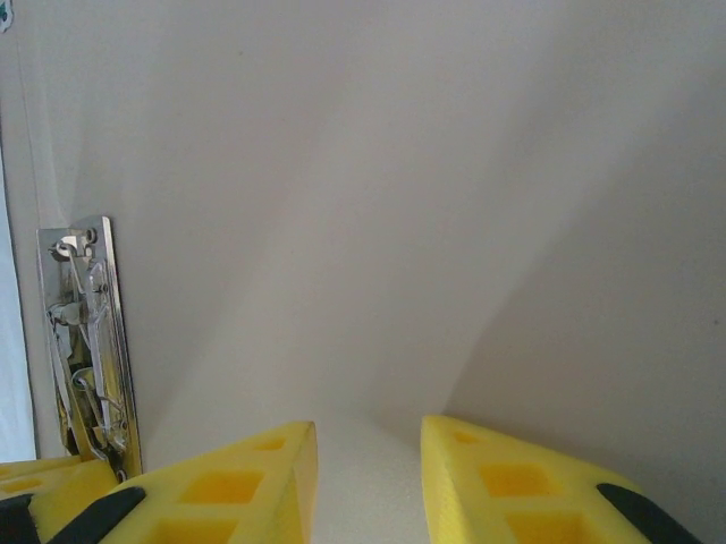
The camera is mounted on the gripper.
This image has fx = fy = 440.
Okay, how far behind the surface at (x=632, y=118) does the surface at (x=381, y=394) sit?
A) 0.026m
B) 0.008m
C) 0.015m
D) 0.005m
A)
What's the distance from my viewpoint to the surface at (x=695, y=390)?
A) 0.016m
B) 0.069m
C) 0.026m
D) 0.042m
B)
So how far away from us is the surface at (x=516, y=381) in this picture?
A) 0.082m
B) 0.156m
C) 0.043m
A)
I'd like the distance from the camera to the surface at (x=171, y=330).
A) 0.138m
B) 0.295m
A)
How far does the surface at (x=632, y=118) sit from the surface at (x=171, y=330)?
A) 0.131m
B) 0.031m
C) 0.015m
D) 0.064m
A)
